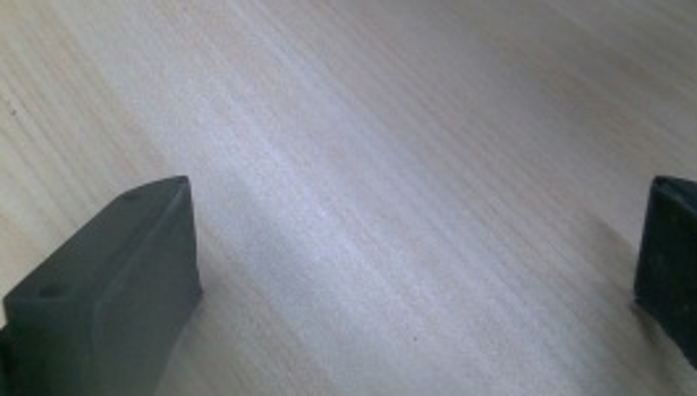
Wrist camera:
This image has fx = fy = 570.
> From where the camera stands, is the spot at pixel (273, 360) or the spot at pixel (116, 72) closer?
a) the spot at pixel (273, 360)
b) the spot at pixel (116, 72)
a
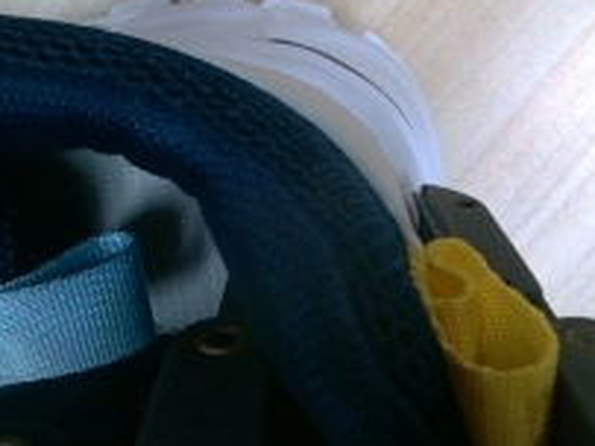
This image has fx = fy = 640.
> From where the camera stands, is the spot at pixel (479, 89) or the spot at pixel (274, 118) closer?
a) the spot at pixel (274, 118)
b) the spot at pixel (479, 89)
a
